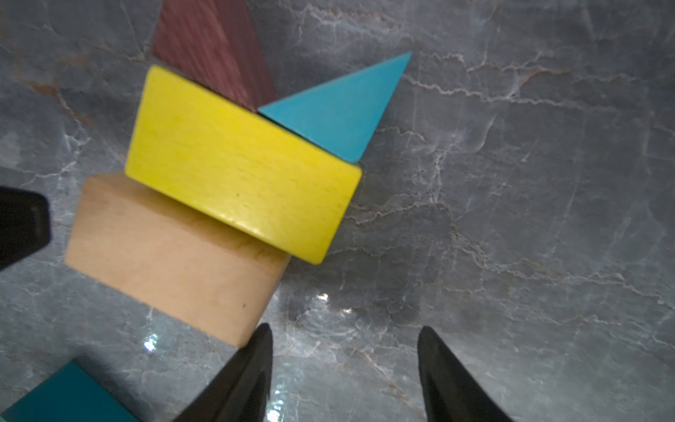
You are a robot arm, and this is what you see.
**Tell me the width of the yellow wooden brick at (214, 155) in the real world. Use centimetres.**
around 2.9 cm

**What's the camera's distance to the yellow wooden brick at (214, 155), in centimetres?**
around 6.3 cm

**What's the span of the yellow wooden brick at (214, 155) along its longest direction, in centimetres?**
around 5.9 cm

